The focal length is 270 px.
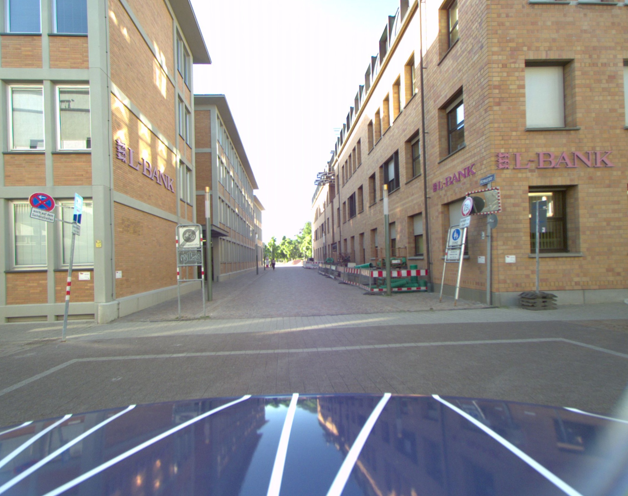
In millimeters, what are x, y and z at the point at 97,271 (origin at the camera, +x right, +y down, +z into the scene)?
(-5881, 637, 6952)

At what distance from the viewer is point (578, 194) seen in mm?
8689

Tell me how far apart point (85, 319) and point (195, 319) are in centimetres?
280

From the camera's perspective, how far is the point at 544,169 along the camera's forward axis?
334 inches

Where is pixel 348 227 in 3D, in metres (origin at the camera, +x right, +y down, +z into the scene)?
(3.25, -1.95, 26.58)

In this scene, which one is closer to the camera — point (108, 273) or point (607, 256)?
point (108, 273)

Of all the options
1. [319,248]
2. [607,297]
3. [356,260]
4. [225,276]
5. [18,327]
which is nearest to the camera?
[18,327]

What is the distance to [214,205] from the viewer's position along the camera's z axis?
20110mm

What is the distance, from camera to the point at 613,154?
28.9 feet

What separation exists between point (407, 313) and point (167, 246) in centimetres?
977

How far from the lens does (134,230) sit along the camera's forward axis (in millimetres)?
8767

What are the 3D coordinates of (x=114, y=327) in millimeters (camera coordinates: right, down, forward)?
(-5421, 2132, 6924)

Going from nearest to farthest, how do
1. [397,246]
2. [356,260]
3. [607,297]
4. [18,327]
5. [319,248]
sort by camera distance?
[18,327] < [607,297] < [397,246] < [356,260] < [319,248]

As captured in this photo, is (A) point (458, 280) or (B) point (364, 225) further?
(B) point (364, 225)

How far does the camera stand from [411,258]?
45.6 feet

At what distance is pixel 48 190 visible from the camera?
6913 millimetres

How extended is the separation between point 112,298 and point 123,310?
17.9 inches

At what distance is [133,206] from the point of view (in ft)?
28.4

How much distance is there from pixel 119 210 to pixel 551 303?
1266 centimetres

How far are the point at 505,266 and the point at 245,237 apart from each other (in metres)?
29.0

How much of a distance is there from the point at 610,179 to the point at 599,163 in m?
0.59

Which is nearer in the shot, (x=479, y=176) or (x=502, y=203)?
(x=502, y=203)

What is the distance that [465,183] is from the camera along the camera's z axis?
31.4ft
